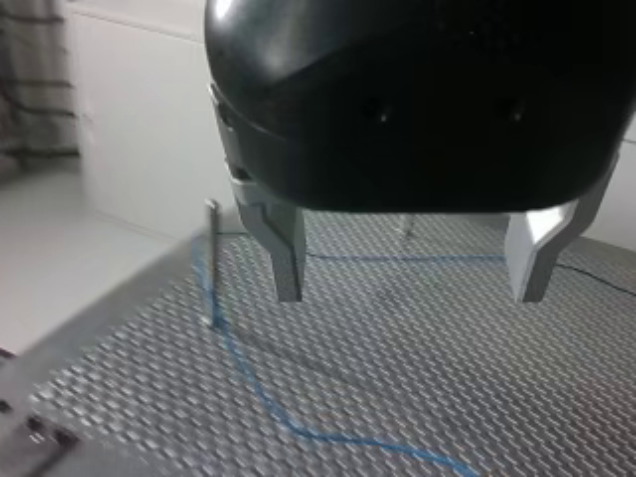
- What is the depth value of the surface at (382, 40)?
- 7 cm.
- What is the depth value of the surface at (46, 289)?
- 178 cm.
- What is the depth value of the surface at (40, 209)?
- 217 cm.
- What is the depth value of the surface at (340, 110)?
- 8 cm.
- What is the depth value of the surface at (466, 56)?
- 7 cm.
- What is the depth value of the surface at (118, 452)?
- 53 cm.
